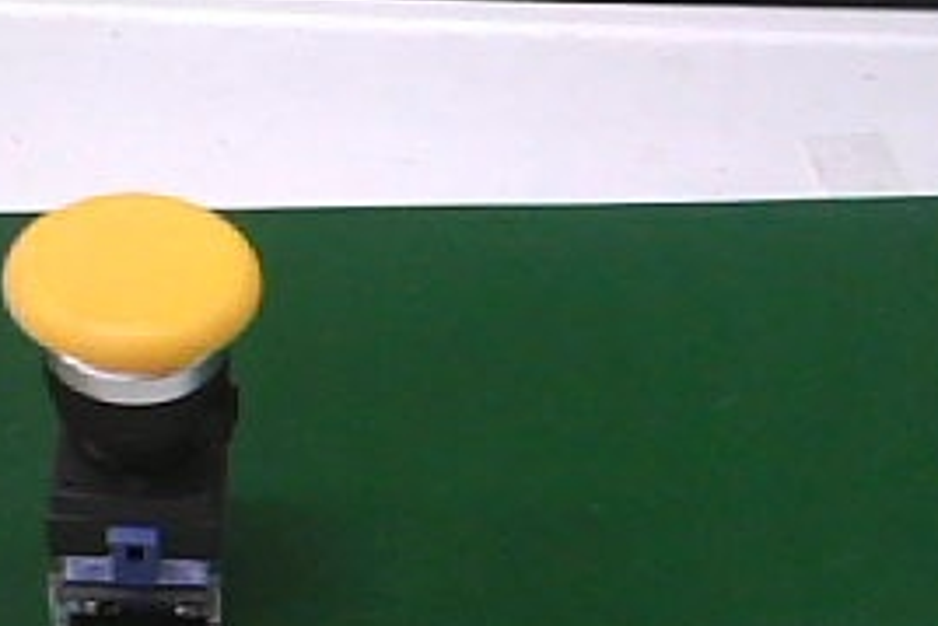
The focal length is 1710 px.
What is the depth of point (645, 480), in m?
0.349
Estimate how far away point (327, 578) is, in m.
0.321
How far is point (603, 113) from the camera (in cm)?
55.5
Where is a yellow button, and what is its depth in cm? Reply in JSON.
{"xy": [131, 285], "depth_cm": 26.3}
